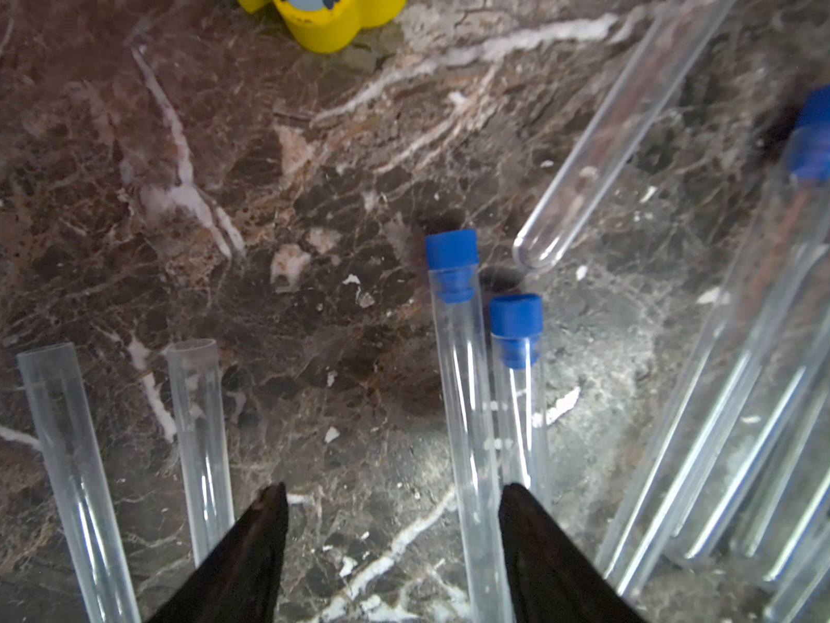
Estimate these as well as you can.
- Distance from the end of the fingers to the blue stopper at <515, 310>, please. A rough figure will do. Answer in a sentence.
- The gap between the jaw tips and the blue stopper at <515, 310> is about 6 centimetres.
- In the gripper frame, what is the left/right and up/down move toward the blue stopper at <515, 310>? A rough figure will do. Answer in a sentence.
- To center the blue stopper at <515, 310> on the tool axis, the gripper moves 4 centimetres right and 4 centimetres up.
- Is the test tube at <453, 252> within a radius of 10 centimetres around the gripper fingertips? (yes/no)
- Yes.
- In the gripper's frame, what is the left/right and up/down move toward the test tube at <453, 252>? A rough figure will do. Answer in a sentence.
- In the end effector's frame, pointing the fingers straight at the test tube at <453, 252> calls for a shift of 2 centimetres right and 5 centimetres up.
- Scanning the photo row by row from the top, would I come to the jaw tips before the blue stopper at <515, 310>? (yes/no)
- No.
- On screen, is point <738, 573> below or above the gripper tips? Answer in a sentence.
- In the photo, point <738, 573> is below the gripper tips.
